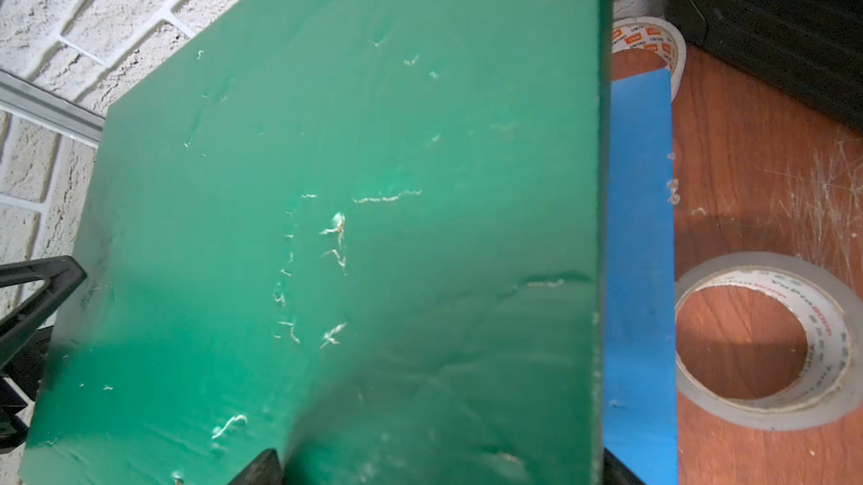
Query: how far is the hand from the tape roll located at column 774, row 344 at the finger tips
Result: 25.6 cm, roughly.
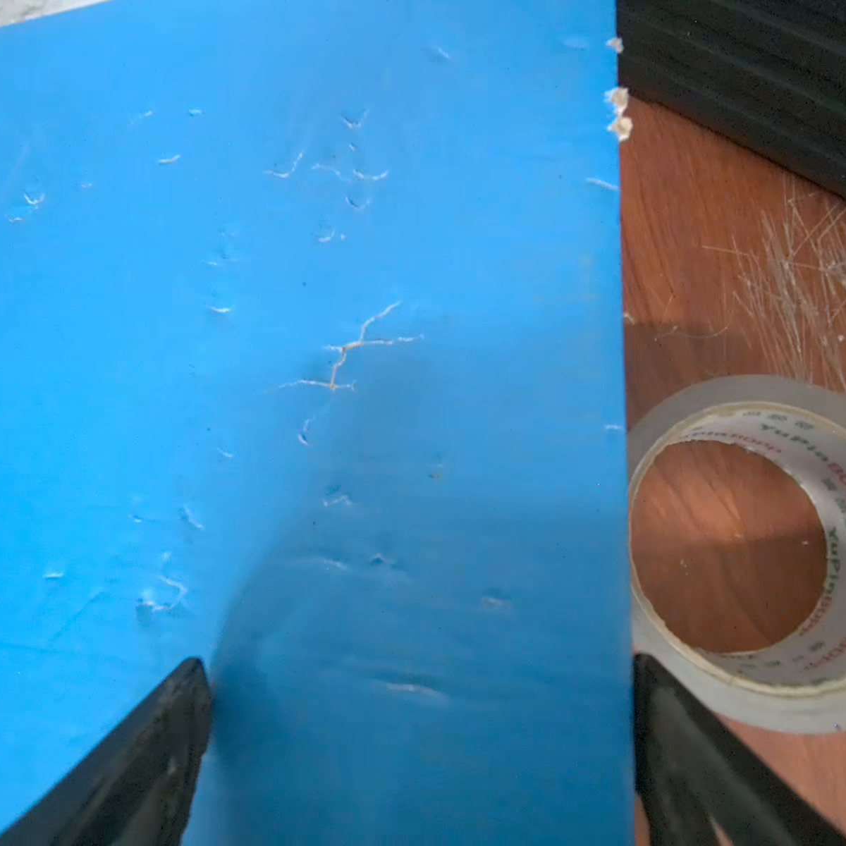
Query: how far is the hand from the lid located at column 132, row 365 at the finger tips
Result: 9.8 cm, roughly.
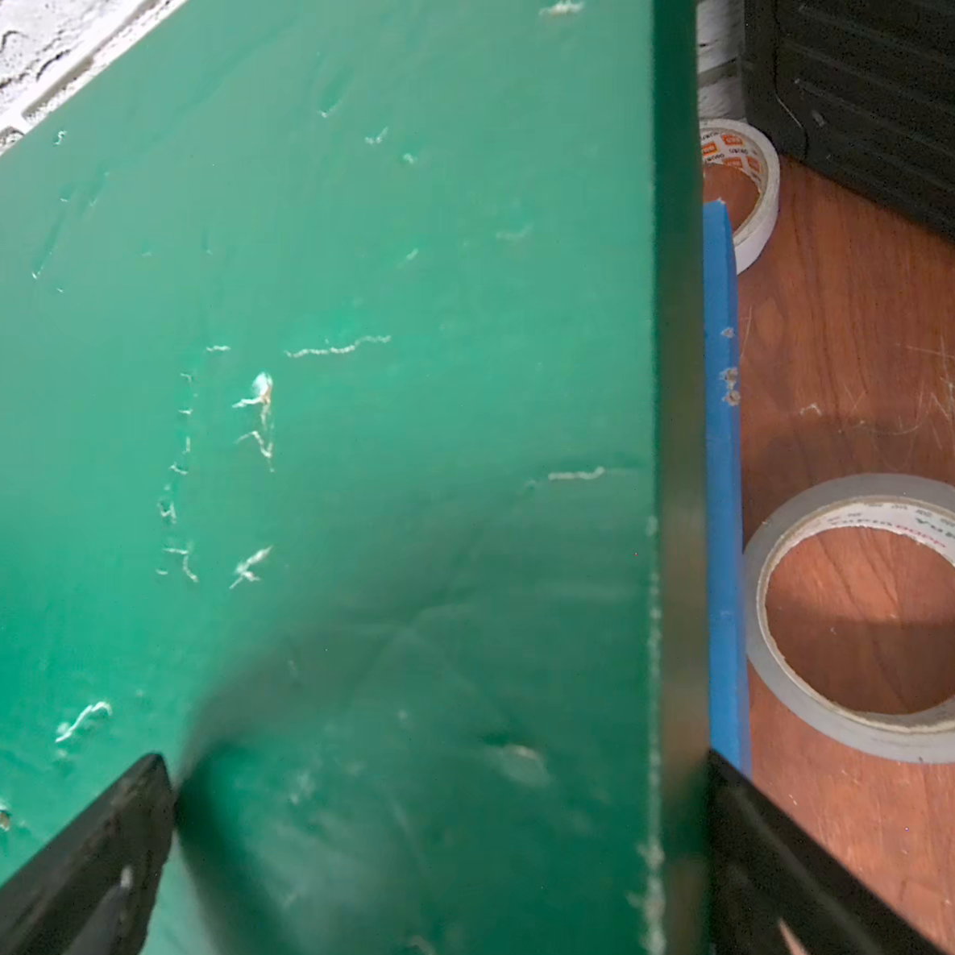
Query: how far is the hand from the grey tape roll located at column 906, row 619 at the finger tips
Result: 23.9 cm, roughly.
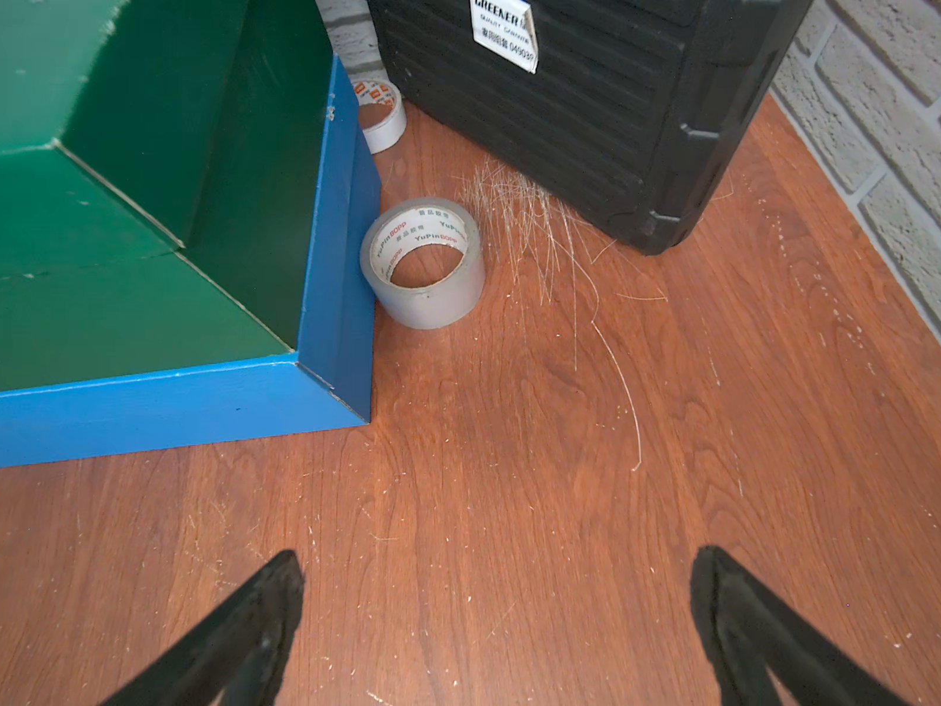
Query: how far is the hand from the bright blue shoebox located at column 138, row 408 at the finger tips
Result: 26.3 cm, roughly.
